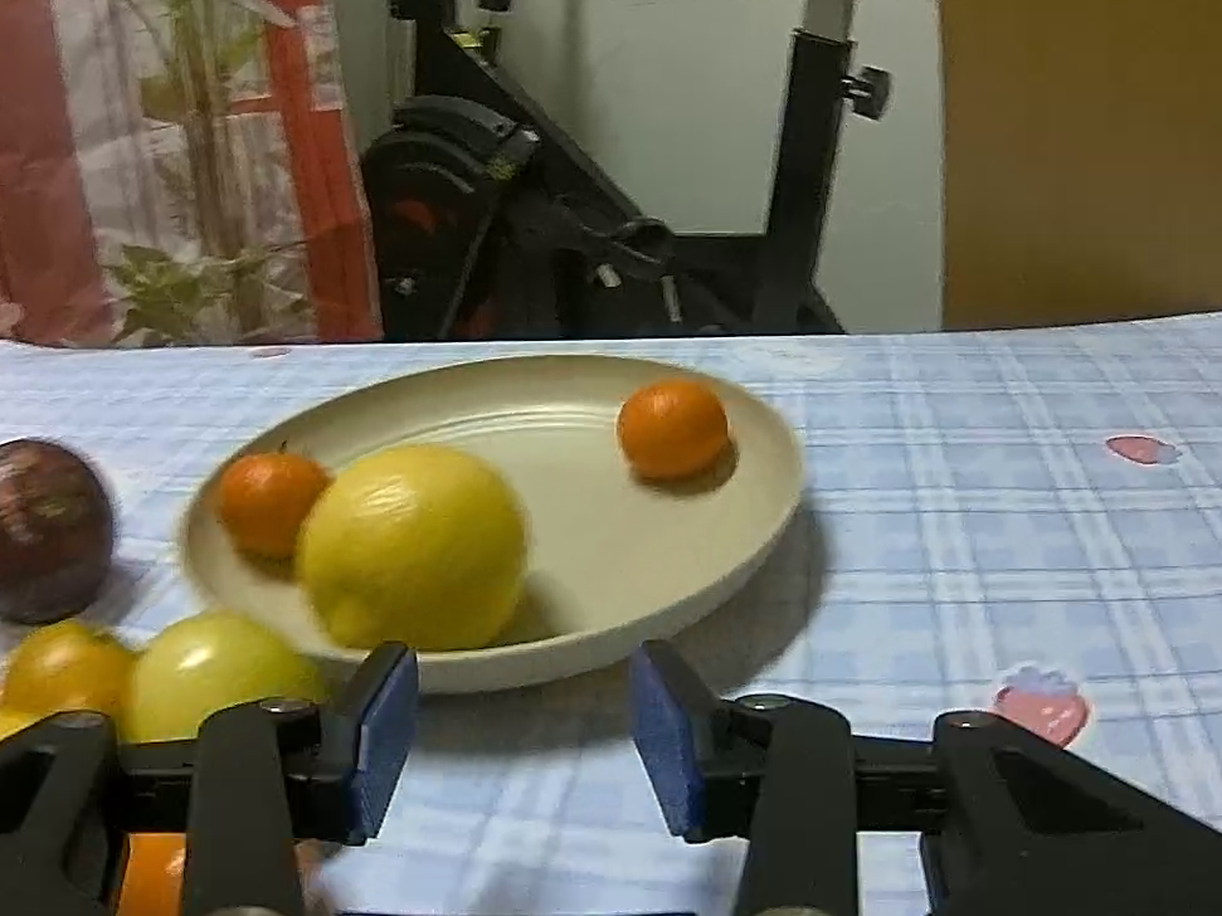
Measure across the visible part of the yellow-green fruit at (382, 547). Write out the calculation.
True size ≈ 5.6 cm
Edge pixels: (298, 547), (526, 547)
Size in pixels = 526 - 298 = 228 px
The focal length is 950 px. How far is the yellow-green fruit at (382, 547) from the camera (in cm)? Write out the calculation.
Depth = focal length * true size / size in pixels = 950 * 5.6 / 228 = 23.3 cm
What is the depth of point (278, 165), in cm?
118.6
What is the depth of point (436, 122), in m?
1.268
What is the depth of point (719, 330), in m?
1.100
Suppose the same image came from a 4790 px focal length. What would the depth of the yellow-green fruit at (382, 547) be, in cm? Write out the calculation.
Depth = focal length * true size / size in pixels = 4790 * 5.6 / 228 = 117.6 cm
